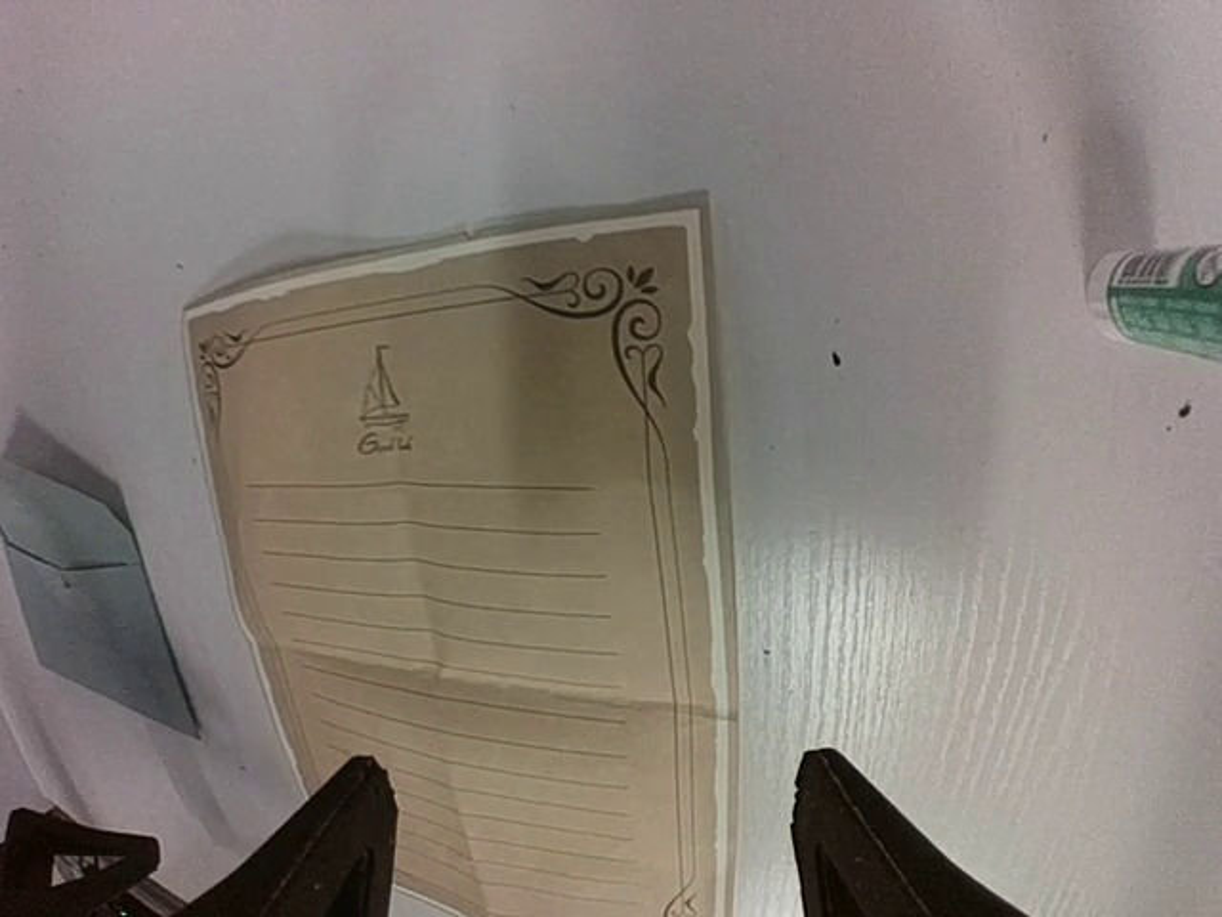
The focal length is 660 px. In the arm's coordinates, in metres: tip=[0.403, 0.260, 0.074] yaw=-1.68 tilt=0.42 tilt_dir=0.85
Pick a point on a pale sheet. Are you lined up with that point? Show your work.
Pale sheet: pixel (461, 430)
Going straight down, the gripper lands at: (696, 602)
Gap right in the picture ≈ -0.064 m
Gap up in the picture ≈ 0.041 m
Picture right, in the arm's axes = (cos(yaw), sin(yaw)) = (cos(-1.68), sin(-1.68)) = (-0.109, -0.994)
Picture up, in the arm's axes = (-sin(yaw), cos(yaw)) = (0.994, -0.109)
Move = gap right × picture right + gap up × picture up = -0.064 × (-0.109, -0.994) + 0.041 × (0.994, -0.109) = (0.048, 0.059) m
New position = tip + move = (0.403, 0.260) + (0.048, 0.059) = (0.451, 0.319) m
Distance to move = √(0.048² + 0.059²) = 0.076 m
Lined up (within 0.02 m)? 0.076 ≥ 0.02, so no
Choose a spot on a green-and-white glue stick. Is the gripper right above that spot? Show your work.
Green-and-white glue stick: pixel (1152, 297)
Going straight down, the gripper lands at: (696, 602)
Gap right in the picture ≈ 0.093 m
Gap up in the picture ≈ 0.080 m
Picture right, in the arm's axes = (cos(yaw), sin(yaw)) = (cos(-1.68), sin(-1.68)) = (-0.109, -0.994)
Picture up, in the arm's axes = (-sin(yaw), cos(yaw)) = (0.994, -0.109)
Move = gap right × picture right + gap up × picture up = 0.093 × (-0.109, -0.994) + 0.080 × (0.994, -0.109) = (0.069, -0.101) m
New position = tip + move = (0.403, 0.260) + (0.069, -0.101) = (0.472, 0.159) m
Distance to move = √(0.069² + (-0.101)²) = 0.122 m
Lined up (within 0.02 m)? 0.122 ≥ 0.02, so no
